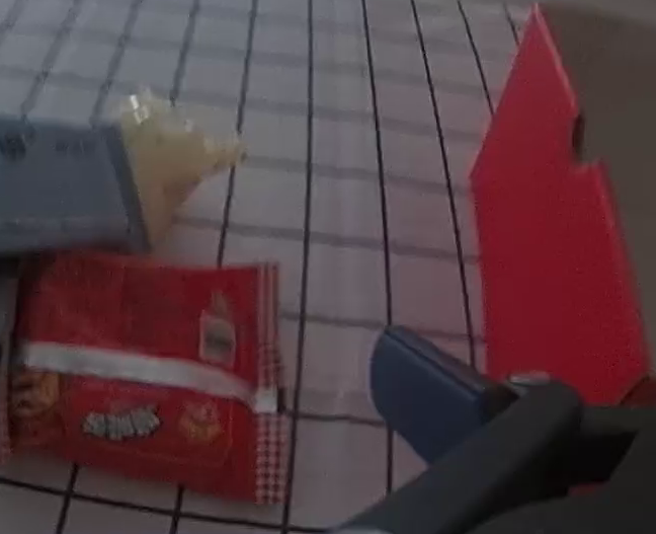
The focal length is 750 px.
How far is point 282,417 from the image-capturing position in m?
0.285

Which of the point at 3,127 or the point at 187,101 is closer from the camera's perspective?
the point at 3,127

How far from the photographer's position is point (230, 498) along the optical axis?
0.261 metres

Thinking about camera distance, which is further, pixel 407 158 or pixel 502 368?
pixel 407 158

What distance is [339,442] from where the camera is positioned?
28.6 cm

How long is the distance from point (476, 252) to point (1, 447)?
0.776 feet

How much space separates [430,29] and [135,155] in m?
0.270

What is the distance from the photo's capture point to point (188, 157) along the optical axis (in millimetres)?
315

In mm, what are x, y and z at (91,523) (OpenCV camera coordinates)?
(-77, 91, 243)

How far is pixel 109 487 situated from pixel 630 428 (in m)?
0.208

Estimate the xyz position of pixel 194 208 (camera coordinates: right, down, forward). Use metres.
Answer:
(-0.062, -0.027, 0.349)

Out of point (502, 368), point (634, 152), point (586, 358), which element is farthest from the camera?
point (634, 152)

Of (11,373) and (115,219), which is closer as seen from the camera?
(11,373)

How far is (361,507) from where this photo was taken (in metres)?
0.270

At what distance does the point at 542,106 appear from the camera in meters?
0.311

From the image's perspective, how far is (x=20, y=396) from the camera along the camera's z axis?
241 millimetres

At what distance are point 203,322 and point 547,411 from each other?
204mm

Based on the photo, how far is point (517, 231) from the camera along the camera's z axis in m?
0.324

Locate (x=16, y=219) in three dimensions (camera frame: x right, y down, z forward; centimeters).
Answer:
(-11.4, -1.6, 26.1)

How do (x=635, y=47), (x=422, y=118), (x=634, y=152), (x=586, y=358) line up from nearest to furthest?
(x=586, y=358), (x=635, y=47), (x=634, y=152), (x=422, y=118)

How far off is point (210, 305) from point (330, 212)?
99 mm

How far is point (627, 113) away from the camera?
14.53 inches

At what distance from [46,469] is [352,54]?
315 millimetres
